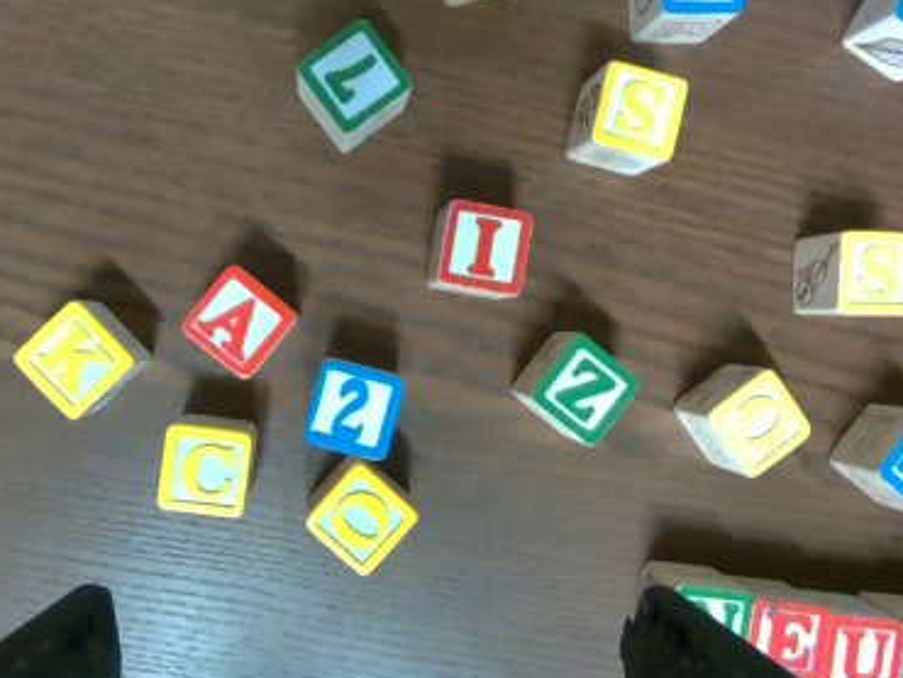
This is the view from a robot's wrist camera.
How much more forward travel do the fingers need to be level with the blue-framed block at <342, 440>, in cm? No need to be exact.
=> 16 cm from the fingertips.
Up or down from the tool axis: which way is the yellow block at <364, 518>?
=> For pointing at the yellow block at <364, 518>, the required vertical shift in the gripper's frame is down.
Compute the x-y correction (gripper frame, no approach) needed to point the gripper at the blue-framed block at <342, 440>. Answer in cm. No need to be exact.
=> It's 1 cm to the left and 8 cm down in the gripper's frame.
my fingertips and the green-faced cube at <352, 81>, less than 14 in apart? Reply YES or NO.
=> YES
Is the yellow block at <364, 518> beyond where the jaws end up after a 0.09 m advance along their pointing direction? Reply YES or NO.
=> YES
